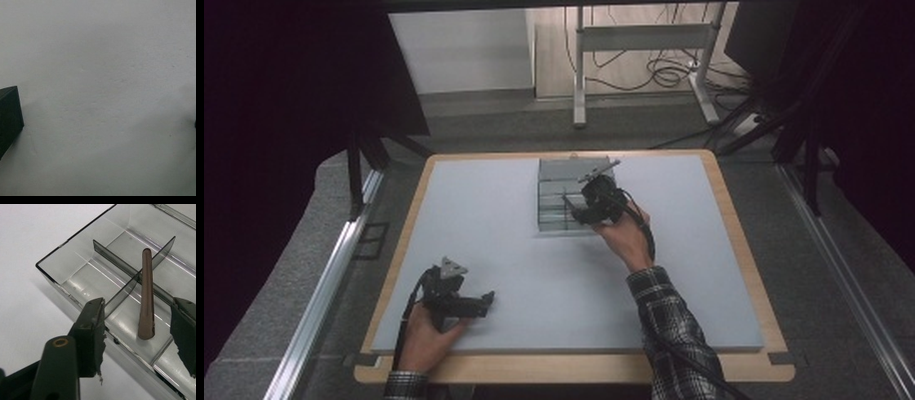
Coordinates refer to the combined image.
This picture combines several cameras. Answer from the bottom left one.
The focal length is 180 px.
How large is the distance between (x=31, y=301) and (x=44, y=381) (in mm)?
149

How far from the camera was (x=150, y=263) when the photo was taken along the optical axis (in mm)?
157

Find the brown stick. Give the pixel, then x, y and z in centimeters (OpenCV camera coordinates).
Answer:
(145,293), at (4.2, -0.8, 15.2)

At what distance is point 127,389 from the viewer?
14.5 centimetres

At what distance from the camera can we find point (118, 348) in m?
0.160

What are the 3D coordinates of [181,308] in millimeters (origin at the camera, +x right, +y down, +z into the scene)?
(43, 3, 87)

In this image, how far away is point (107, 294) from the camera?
18.2 cm

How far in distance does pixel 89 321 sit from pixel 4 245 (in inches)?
7.72

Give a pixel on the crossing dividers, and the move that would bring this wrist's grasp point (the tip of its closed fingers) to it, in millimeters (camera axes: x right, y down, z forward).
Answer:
(134, 273), offset (11, -34, 62)

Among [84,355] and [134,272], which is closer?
[84,355]

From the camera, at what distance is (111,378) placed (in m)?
0.151

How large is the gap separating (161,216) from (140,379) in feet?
0.631

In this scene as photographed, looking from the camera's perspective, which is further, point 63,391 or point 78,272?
point 78,272

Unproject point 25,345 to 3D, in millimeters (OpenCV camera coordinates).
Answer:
(-65, 40, 173)

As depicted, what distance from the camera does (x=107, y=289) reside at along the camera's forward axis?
0.602ft

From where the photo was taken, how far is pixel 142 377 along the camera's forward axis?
0.147 m

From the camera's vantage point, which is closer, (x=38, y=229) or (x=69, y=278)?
(x=69, y=278)

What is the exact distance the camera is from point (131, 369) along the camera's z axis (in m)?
0.151

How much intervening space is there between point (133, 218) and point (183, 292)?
0.112 m
